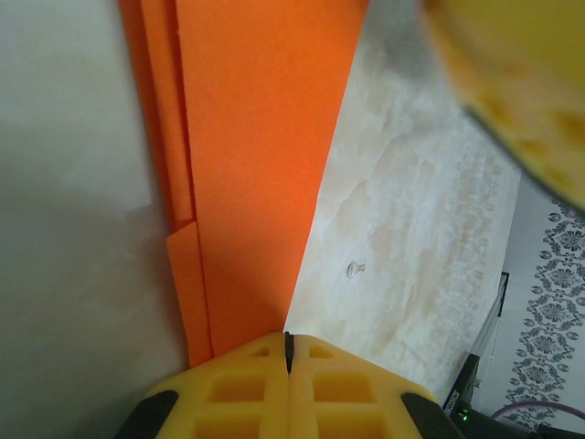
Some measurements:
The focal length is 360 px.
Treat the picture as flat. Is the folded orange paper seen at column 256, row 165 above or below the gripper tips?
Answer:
above
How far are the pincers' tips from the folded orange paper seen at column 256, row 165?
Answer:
51 mm
